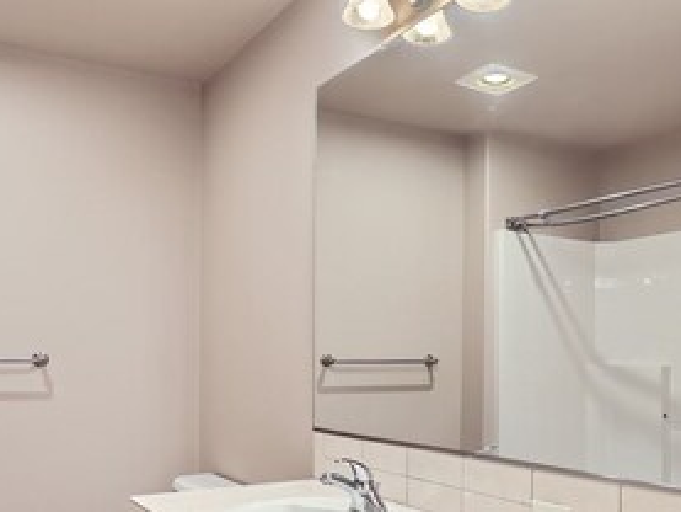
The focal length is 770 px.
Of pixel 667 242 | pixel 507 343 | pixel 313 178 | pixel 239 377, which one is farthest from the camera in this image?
pixel 239 377

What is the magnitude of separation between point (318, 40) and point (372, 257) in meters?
0.76

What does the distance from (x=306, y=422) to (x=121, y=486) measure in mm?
1156

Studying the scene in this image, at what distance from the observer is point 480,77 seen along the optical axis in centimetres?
184

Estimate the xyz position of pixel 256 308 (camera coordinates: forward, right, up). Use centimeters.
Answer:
(285, -30, -20)

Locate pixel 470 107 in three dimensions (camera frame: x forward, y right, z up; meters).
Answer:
(1.87, 0.32, 0.35)

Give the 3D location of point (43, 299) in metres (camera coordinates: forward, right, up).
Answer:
(3.12, -1.14, -0.18)

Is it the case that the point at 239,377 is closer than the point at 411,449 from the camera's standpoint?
No

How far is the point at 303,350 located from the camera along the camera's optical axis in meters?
2.48

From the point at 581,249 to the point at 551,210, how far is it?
0.42 ft

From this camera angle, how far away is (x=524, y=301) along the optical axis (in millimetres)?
1673

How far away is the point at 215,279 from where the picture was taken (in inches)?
129

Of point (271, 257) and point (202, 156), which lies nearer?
point (271, 257)

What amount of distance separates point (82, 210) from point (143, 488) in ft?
3.83

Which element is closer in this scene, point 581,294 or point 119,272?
point 581,294

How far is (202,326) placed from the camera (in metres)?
3.38

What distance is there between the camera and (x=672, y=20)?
135 cm

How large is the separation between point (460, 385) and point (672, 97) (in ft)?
2.74

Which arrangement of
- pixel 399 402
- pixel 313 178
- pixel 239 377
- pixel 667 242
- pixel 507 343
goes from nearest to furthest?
pixel 667 242 → pixel 507 343 → pixel 399 402 → pixel 313 178 → pixel 239 377

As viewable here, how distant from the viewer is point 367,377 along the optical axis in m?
2.19

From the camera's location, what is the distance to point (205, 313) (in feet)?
11.0

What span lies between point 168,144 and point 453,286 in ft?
6.24

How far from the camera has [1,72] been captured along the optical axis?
10.4 feet
